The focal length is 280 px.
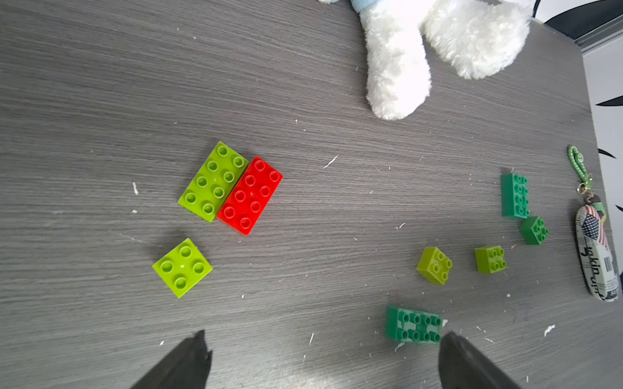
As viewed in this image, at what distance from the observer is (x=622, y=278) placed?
23.80 inches

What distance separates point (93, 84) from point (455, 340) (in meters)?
0.30

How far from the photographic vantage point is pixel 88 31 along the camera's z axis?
0.772ft

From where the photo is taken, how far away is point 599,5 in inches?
22.70

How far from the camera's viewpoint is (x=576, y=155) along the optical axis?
54.8 centimetres

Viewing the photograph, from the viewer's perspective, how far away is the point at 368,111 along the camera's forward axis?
343mm

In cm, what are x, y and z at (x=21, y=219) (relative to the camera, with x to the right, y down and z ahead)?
(-20.6, 1.7, 20.1)

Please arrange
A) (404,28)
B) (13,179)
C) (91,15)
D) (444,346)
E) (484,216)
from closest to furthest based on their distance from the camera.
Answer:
(444,346) → (13,179) → (91,15) → (404,28) → (484,216)

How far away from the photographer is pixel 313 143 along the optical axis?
0.30 meters

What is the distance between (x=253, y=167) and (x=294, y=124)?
0.07m

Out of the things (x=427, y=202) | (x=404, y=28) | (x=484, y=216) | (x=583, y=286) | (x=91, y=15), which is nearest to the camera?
(x=91, y=15)

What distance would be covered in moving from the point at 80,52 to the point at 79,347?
21.5 cm

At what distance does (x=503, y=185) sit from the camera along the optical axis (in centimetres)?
42.9

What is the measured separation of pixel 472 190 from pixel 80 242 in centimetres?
45.6

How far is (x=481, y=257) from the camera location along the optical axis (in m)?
0.37

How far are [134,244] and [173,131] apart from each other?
9.6 centimetres

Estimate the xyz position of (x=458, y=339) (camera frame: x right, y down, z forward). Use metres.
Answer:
(0.046, 0.043, 0.084)

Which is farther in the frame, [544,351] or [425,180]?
[544,351]

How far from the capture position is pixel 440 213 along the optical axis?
0.37 metres

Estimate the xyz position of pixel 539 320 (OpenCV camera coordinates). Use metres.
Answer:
(0.361, 0.187, 0.421)

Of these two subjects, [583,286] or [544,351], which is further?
[583,286]

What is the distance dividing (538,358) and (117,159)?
0.60 m

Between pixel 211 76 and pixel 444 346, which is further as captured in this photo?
pixel 211 76
